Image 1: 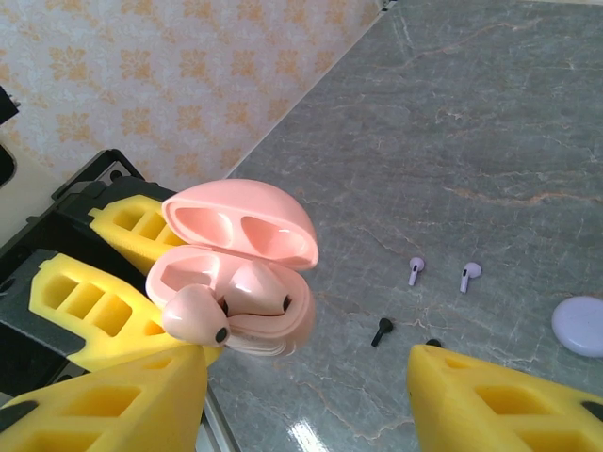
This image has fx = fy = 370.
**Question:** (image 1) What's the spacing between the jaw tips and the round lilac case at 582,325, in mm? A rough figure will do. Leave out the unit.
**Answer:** 309

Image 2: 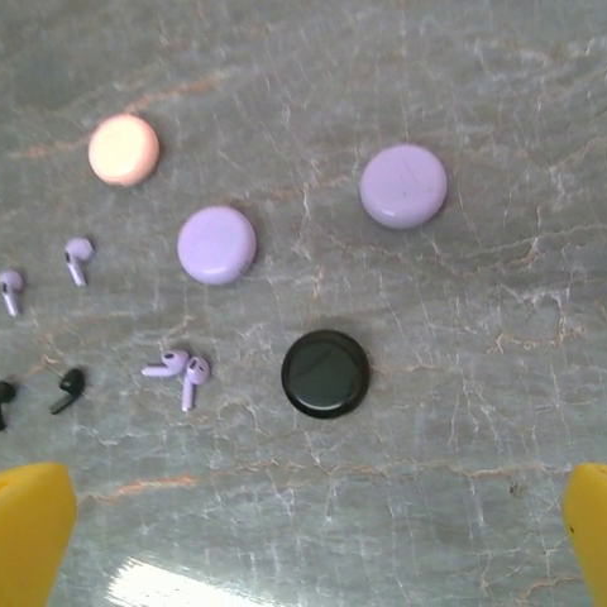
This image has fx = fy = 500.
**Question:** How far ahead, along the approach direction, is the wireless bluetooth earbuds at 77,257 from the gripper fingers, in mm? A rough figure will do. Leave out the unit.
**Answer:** 243

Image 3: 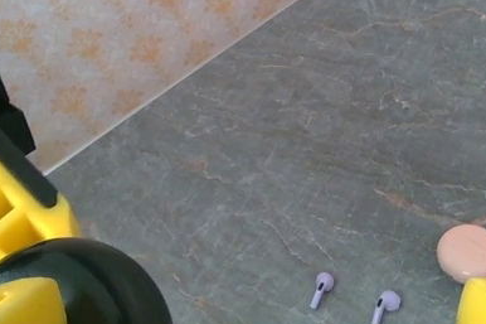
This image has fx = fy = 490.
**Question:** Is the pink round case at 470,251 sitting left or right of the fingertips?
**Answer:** right

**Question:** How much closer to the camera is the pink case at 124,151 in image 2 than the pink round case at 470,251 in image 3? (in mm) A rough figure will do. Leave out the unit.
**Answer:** 59

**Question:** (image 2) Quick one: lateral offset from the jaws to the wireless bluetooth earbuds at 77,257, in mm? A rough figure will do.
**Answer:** 162 to the left

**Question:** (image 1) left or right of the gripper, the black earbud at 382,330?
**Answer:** right

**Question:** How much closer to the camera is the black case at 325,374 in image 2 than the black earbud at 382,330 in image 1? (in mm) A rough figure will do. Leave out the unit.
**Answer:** 128

